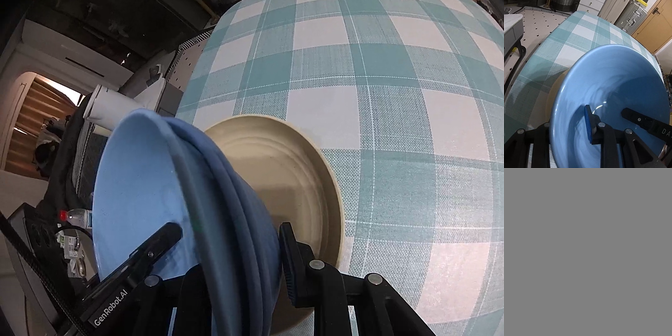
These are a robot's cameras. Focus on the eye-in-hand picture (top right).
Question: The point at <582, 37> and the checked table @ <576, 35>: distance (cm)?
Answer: 2 cm.

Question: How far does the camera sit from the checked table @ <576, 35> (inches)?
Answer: 10 in.

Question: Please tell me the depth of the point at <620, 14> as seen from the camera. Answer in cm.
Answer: 105 cm.

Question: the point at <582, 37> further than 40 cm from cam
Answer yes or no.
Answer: No.

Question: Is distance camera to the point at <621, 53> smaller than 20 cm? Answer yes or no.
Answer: Yes.

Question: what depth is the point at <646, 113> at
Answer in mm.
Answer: 139 mm.

